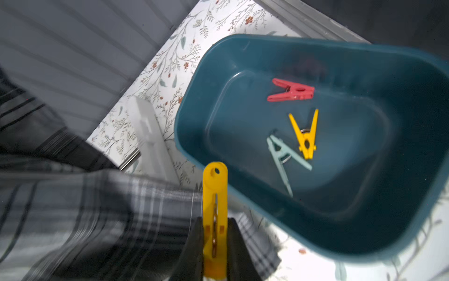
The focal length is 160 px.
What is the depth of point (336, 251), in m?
0.116
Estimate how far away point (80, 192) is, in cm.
13.6
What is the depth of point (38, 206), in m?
0.113
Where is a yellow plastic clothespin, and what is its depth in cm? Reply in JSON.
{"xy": [215, 192], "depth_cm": 8.3}
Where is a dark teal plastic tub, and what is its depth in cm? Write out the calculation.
Location: (400, 146)
Edges: (303, 244), (322, 40)
Size in the image = √((322 - 303)² + (244 - 40)²) = 205 px
Physical size ≈ 16.8 cm
Depth = focal length × physical size / size in the image = 160 × 16.8 / 205 = 13.1 cm
